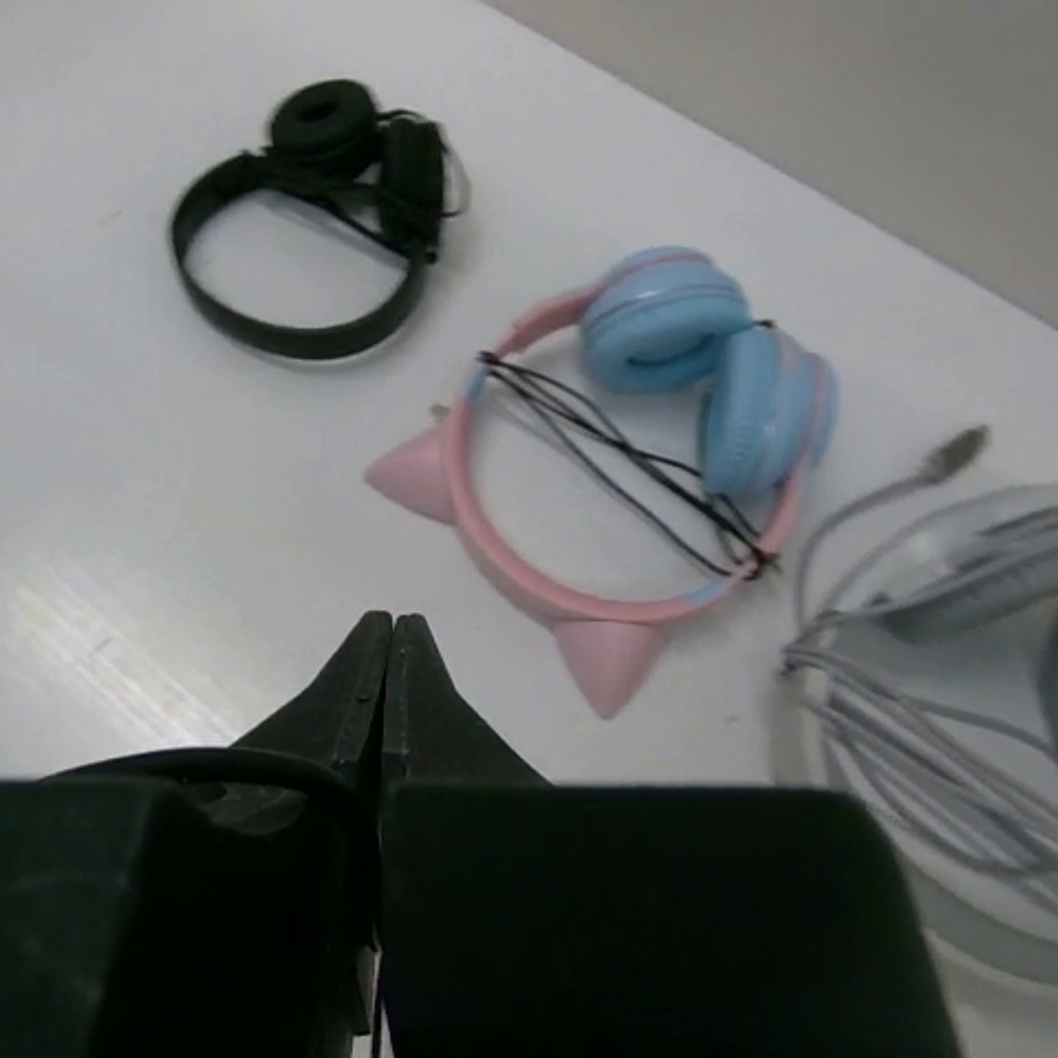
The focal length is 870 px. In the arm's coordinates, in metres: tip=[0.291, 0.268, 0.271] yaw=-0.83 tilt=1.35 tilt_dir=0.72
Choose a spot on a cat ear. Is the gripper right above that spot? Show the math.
Cat ear: at (411, 474)
Spot straight below the gripper: (369, 834)
Offset right in the picture ≈ 0.015 m
Offset up in the picture ≈ 0.171 m
Picture right, in the arm's axes = (cos(yaw), sin(yaw)) = (cos(-0.83), sin(-0.83)) = (0.675, -0.738)
Picture up, in the arm's axes = (-sin(yaw), cos(yaw)) = (0.738, 0.675)
Move = offset right * picture right + offset up * picture up = 0.015 * (0.675, -0.738) + 0.171 * (0.738, 0.675) = (0.136, 0.104) m
Target = tip + move = (0.291, 0.268) + (0.136, 0.104) = (0.427, 0.372) m
Distance to move = sqrt(0.136^2 + 0.104^2) = 0.171 m
Lined up (within 0.02 m)? 0.171 >= 0.02, so no
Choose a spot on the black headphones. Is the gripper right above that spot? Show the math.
Black headphones: at (331, 133)
Spot straight below the gripper: (369, 834)
Offset right in the picture ≈ -0.035 m
Offset up in the picture ≈ 0.364 m
Picture right, in the arm's axes = (cos(yaw), sin(yaw)) = (cos(-0.83), sin(-0.83)) = (0.675, -0.738)
Picture up, in the arm's axes = (-sin(yaw), cos(yaw)) = (0.738, 0.675)
Move = offset right * picture right + offset up * picture up = -0.035 * (0.675, -0.738) + 0.364 * (0.738, 0.675) = (0.245, 0.272) m
Target = tip + move = (0.291, 0.268) + (0.245, 0.272) = (0.536, 0.540) m
Distance to move = sqrt(0.245^2 + 0.272^2) = 0.366 m
Lined up (within 0.02 m)? 0.366 >= 0.02, so no
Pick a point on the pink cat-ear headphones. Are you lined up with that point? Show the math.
Pink cat-ear headphones: at (664, 325)
Spot straight below the gripper: (369, 834)
Offset right in the picture ≈ 0.135 m
Offset up in the picture ≈ 0.231 m
Picture right, in the arm's axes = (cos(yaw), sin(yaw)) = (cos(-0.83), sin(-0.83)) = (0.675, -0.738)
Picture up, in the arm's axes = (-sin(yaw), cos(yaw)) = (0.738, 0.675)
Move = offset right * picture right + offset up * picture up = 0.135 * (0.675, -0.738) + 0.231 * (0.738, 0.675) = (0.262, 0.056) m
Target = tip + move = (0.291, 0.268) + (0.262, 0.056) = (0.553, 0.324) m
Distance to move = sqrt(0.262^2 + 0.056^2) = 0.268 m
Lined up (within 0.02 m)? 0.268 >= 0.02, so no
